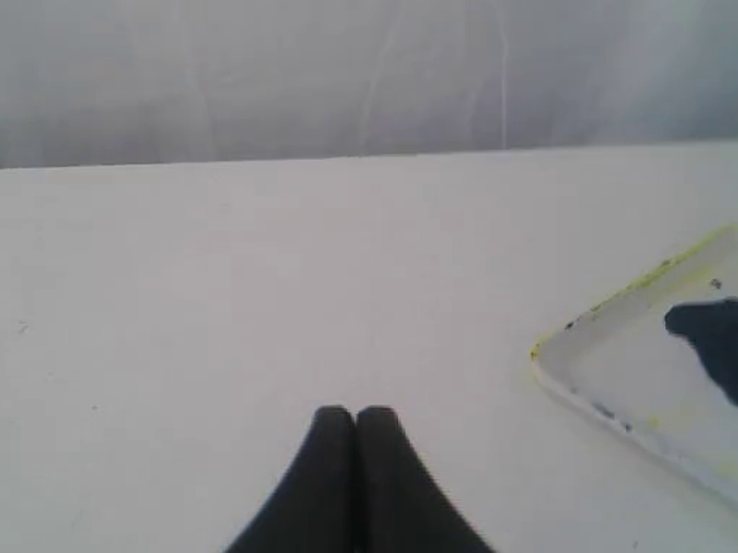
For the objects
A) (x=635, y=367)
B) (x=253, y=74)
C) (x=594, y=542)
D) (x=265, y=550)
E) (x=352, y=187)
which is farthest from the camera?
(x=253, y=74)

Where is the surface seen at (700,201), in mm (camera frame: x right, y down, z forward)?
(275, -63, 608)

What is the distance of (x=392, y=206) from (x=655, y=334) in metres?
0.251

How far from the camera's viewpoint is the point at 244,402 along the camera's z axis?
405 mm

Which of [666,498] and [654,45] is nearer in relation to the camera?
[666,498]

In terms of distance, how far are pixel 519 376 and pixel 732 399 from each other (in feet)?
0.368

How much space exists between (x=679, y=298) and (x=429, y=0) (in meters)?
0.359

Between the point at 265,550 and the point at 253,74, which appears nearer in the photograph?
the point at 265,550

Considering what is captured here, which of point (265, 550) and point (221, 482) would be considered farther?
point (221, 482)

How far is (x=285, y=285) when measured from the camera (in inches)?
20.32

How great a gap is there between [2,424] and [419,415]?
0.229 meters

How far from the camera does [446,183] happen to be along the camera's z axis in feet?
2.168

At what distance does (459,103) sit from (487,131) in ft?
0.143

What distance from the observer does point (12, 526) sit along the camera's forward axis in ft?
1.083

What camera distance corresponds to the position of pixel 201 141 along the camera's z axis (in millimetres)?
757

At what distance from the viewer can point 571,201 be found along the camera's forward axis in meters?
0.618

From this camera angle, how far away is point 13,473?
359mm

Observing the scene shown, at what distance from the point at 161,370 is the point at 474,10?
1.475 ft

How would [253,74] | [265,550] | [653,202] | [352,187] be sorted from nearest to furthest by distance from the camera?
[265,550] → [653,202] → [352,187] → [253,74]

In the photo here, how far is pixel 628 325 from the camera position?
46.3 cm

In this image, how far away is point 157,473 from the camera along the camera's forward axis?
0.357 metres

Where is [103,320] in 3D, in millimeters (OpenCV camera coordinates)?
(-181, 30, 483)

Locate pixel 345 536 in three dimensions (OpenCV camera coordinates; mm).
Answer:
(-3, 30, 83)
